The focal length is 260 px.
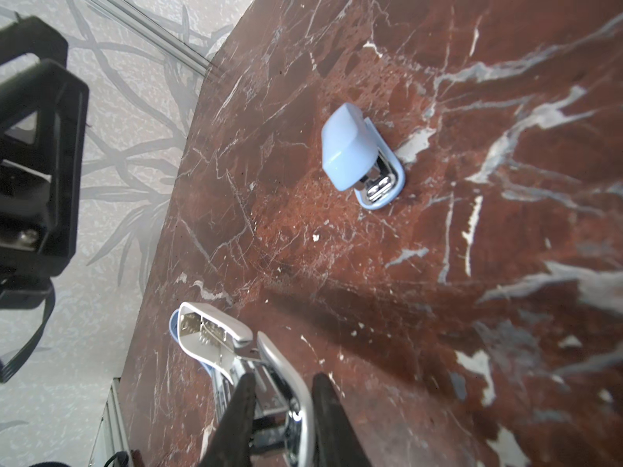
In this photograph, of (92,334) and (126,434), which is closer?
(126,434)

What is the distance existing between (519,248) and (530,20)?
0.095 meters

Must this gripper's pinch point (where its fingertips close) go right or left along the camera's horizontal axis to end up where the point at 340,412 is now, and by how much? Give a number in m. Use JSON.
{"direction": "right", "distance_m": 0.020}

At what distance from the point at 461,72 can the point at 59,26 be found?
0.740m

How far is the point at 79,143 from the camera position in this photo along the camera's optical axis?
0.104 metres

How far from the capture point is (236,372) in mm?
110

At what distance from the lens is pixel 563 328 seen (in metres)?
0.094

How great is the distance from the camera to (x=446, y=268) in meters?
0.122

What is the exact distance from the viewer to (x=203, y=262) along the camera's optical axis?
0.321 metres

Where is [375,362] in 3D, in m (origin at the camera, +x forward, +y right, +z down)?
(0.133, 0.030, 0.059)

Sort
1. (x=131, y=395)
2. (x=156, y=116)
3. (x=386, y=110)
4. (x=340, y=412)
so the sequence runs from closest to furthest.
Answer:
(x=340, y=412) < (x=386, y=110) < (x=131, y=395) < (x=156, y=116)

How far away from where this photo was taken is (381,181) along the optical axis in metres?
0.149

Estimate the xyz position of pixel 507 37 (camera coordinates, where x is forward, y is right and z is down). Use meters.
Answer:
(0.131, 0.087, -0.083)

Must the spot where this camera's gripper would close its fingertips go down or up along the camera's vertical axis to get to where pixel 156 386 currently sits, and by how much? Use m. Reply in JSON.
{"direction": "down", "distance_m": 0.141}

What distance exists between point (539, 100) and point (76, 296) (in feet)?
2.296

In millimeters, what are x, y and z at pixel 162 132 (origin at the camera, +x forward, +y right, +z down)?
(602, -363, -230)

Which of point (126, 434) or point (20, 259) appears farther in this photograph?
point (126, 434)

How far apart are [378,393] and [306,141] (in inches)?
6.99

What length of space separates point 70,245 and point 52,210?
0.018 m

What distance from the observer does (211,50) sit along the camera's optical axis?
622 millimetres

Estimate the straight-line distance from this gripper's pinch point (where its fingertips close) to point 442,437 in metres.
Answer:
0.067

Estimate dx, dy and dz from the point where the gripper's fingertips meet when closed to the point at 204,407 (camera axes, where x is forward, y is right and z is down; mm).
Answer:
(138, -86, 99)

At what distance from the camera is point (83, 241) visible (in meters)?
0.494

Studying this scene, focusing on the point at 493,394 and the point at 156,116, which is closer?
the point at 493,394

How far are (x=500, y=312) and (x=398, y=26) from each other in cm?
17.4

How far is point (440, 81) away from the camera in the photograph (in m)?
0.149

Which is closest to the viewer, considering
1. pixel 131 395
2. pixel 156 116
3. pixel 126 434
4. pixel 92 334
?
pixel 126 434
